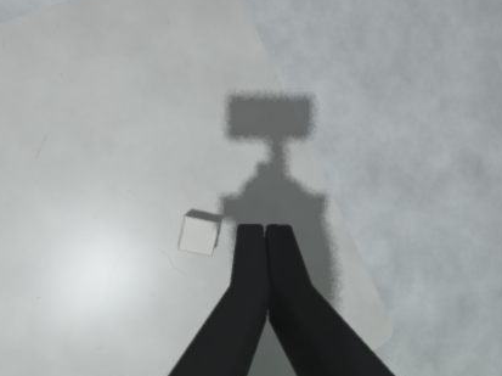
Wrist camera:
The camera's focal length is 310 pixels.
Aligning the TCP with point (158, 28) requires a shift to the left.
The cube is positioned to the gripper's left.
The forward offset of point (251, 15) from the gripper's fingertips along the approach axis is 31.7cm.
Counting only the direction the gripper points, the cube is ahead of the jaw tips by 14.9cm.
